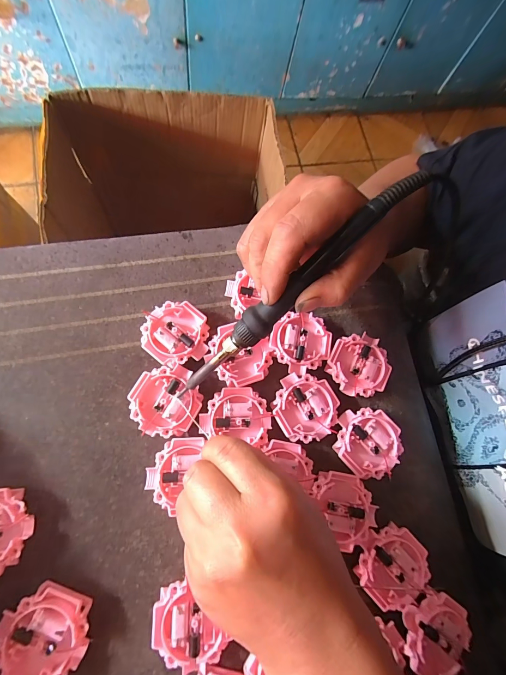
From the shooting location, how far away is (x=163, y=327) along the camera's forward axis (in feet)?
0.826

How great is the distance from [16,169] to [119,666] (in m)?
1.333

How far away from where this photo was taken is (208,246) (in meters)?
0.290

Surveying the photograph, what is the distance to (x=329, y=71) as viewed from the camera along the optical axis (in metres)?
1.103

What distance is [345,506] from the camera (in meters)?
0.234

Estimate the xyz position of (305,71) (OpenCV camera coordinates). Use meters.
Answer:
(0.182, -0.930, 1.075)

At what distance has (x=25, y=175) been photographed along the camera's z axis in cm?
103.5

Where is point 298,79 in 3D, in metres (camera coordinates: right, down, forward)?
(0.161, -0.913, 1.091)

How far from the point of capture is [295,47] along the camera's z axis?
38.94 inches

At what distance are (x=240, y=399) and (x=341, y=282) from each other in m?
0.119

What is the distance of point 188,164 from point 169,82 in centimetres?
56.3

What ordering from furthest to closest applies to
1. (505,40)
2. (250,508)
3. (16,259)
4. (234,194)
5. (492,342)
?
(505,40), (234,194), (16,259), (492,342), (250,508)

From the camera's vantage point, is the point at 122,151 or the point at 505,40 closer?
the point at 122,151

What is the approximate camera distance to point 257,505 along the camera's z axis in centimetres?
15.1

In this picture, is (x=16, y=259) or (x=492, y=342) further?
(x=16, y=259)

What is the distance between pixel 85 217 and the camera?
75.1 cm

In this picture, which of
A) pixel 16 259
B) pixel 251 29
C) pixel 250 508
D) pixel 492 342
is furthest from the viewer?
pixel 251 29

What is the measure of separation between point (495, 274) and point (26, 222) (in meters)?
0.852

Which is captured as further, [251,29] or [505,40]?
[505,40]

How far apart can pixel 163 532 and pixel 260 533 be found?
120 millimetres

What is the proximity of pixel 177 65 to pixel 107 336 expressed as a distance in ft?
3.634

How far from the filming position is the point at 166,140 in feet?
2.073

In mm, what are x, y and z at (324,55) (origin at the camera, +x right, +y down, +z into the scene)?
(245, -965, 1052)
